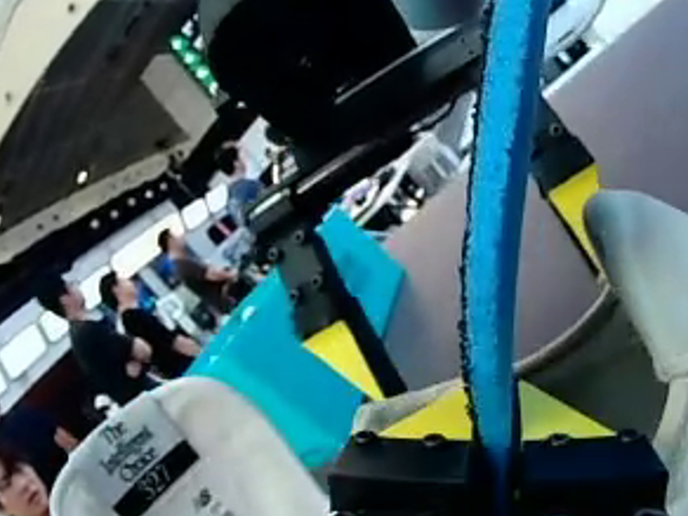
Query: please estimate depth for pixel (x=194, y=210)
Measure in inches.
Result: 295
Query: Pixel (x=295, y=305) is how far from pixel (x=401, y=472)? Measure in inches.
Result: 5
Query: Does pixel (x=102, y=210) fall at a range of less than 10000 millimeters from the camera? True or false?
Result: True.
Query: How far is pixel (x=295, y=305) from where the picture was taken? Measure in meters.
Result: 0.20
